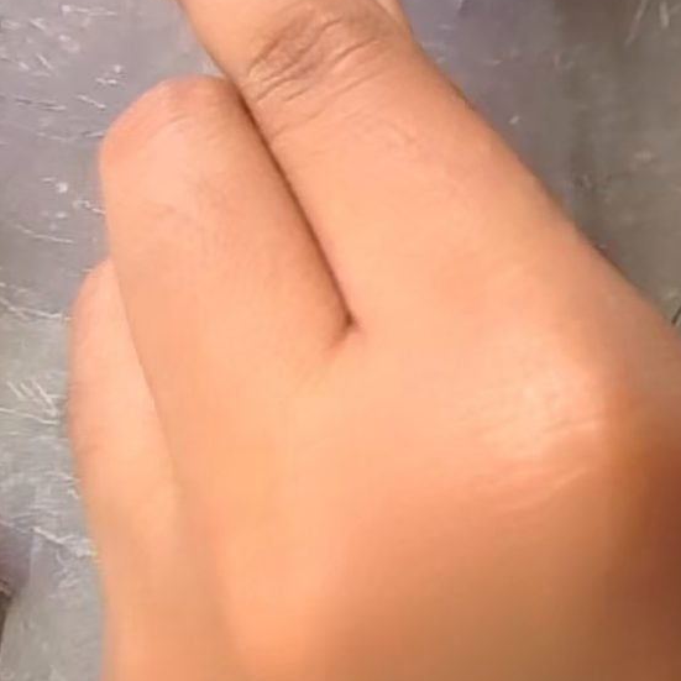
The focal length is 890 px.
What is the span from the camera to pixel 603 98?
0.205 metres

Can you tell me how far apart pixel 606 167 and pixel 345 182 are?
0.140 meters

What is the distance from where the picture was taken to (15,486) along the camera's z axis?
0.176m

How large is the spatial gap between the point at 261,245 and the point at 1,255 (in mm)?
133

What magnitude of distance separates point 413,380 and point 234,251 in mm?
19

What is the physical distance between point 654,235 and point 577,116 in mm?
32

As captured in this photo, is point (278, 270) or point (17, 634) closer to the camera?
point (278, 270)

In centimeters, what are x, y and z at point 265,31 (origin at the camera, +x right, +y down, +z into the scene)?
(-0.7, -3.0, 8.5)

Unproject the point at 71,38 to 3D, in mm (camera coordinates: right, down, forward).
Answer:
(-64, -72, 204)

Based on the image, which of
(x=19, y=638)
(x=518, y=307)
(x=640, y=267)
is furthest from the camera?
(x=640, y=267)

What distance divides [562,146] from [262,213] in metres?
0.141

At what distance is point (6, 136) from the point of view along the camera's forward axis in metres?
0.196

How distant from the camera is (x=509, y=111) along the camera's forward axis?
0.667 feet

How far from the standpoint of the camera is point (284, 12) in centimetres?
8.5

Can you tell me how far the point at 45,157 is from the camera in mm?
195

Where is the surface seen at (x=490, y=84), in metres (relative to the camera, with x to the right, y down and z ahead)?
(0.034, -0.060, 0.205)

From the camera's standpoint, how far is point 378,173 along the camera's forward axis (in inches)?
2.89

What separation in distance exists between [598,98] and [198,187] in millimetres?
153

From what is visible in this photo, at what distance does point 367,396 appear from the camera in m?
0.066

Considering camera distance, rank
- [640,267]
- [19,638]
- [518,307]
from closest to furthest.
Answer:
[518,307]
[19,638]
[640,267]

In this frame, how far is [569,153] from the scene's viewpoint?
0.658 ft

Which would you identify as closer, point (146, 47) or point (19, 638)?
point (19, 638)
